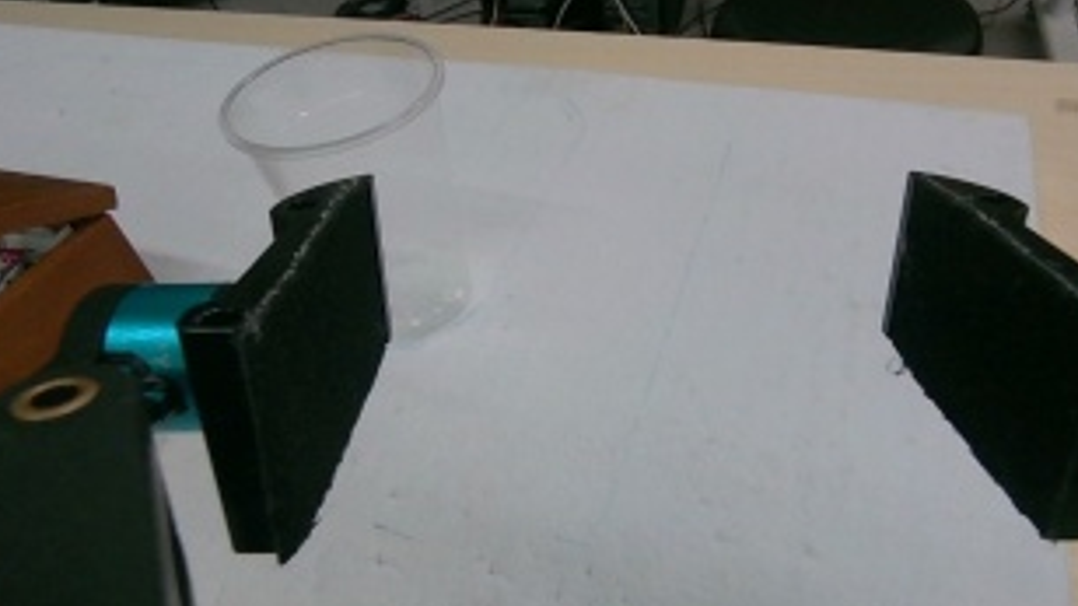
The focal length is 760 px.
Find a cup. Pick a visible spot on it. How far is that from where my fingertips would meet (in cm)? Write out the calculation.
Where the fingertips would meet: at (637, 309), depth ≈ 11.2 cm
Cup: at (334, 117), depth ≈ 26.5 cm
Ahead = object depth - fingertip depth = 26.5 - 11.2 = 15.3 cm
Right of the fingertips ≈ -9.4 cm
Down from the fingertips ≈ -5.8 cm
Distance = √(ahead² + right² + down²) = √(15.3² + (-9.4)² + (-5.8)²) = 18.9 cm
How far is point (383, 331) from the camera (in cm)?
11.7
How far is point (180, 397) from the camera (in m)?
0.080
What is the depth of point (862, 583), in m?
0.201
